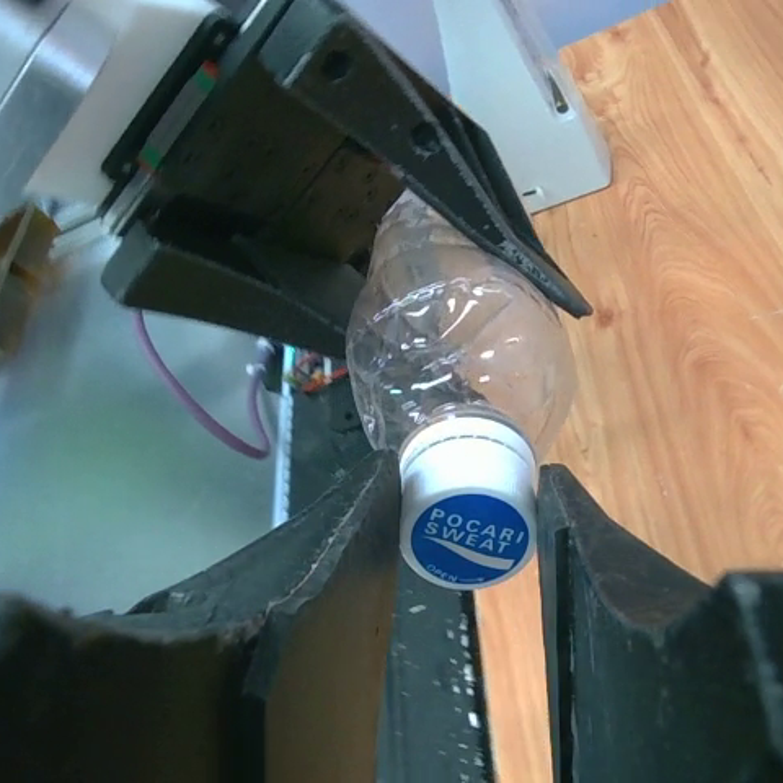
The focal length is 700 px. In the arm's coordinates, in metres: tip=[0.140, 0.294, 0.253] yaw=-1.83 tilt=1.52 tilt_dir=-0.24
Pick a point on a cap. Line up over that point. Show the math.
Cap: at (467, 465)
Spot straight below the gripper: (469, 472)
Error right in the image ≈ 0.002 m
Error up in the image ≈ -0.004 m
Image right, in the arm's axes = (cos(yaw), sin(yaw)) = (cos(-1.83), sin(-1.83)) = (-0.256, -0.967)
Image up, in the arm's axes = (-sin(yaw), cos(yaw)) = (0.967, -0.256)
Move = error right × image right + error up × image up = 0.002 × (-0.256, -0.967) + (-0.004) × (0.967, -0.256) = (-0.004, -0.001) m
New position = tip + move = (0.140, 0.294) + (-0.004, -0.001) = (0.136, 0.293) m
Distance to move = √((-0.004)² + (-0.001)²) = 0.004 m
Lined up to begin with (within 0.02 m)? 0.004 < 0.02, so yes
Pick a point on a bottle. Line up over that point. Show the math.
Bottle: at (459, 349)
Spot straight below the gripper: (469, 472)
Error right in the image ≈ -0.005 m
Error up in the image ≈ 0.038 m
Image right, in the arm's axes = (cos(yaw), sin(yaw)) = (cos(-1.83), sin(-1.83)) = (-0.256, -0.967)
Image up, in the arm's axes = (-sin(yaw), cos(yaw)) = (0.967, -0.256)
Move = error right × image right + error up × image up = -0.005 × (-0.256, -0.967) + 0.038 × (0.967, -0.256) = (0.038, -0.005) m
New position = tip + move = (0.140, 0.294) + (0.038, -0.005) = (0.178, 0.289) m
Distance to move = √(0.038² + (-0.005)²) = 0.038 m
Lined up to begin with (within 0.02 m)? 0.038 ≥ 0.02, so no
